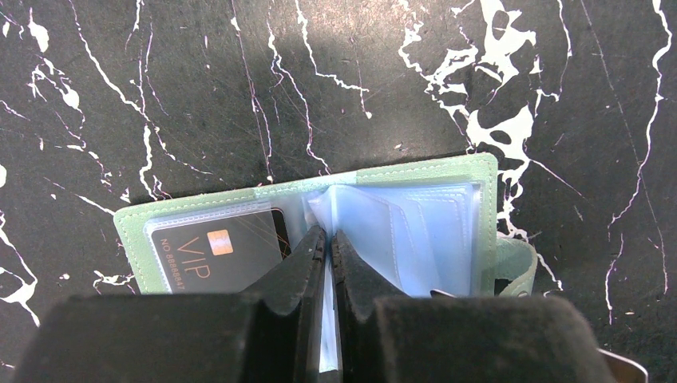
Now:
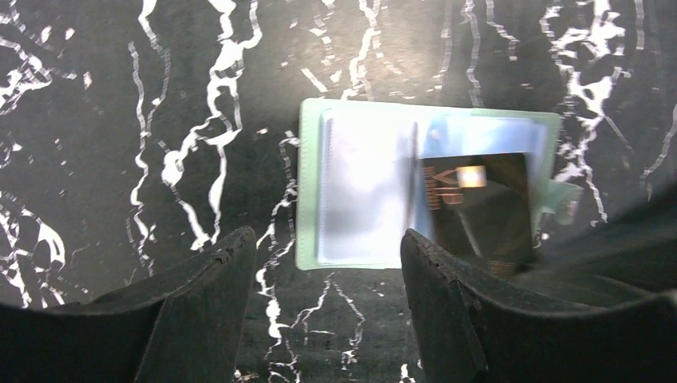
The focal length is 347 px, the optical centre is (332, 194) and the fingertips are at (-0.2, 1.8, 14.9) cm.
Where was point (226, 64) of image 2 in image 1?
out of view
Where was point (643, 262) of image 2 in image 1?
out of view
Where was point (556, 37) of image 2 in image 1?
[429, 69]
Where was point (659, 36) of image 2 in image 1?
[596, 29]
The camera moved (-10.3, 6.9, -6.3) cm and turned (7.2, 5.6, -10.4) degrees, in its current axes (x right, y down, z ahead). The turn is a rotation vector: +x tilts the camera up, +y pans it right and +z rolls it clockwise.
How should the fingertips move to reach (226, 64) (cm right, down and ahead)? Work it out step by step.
In image 1: out of view, so can't triangulate
Estimated depth ~ 19.1 cm
Right of the camera ~ -5.9 cm
Down from the camera ~ -7.3 cm
From the fingertips = (right, down, depth) - fingertips = (-5.9, -7.3, 19.1) - (-0.2, 1.8, 14.9) = (-5.7, -9.1, 4.2) cm
Would closing now pinch that exact spot? no
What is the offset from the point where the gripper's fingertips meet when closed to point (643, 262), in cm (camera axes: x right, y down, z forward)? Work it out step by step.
In image 1: out of view, so can't triangulate
Estimated depth ~ 13.1 cm
Right of the camera ~ 12.0 cm
Down from the camera ~ 2.6 cm
From the fingertips = (right, down, depth) - fingertips = (12.0, 2.6, 13.1) - (-0.2, 1.8, 14.9) = (12.2, 0.8, -1.8) cm
Would closing now pinch that exact spot? no
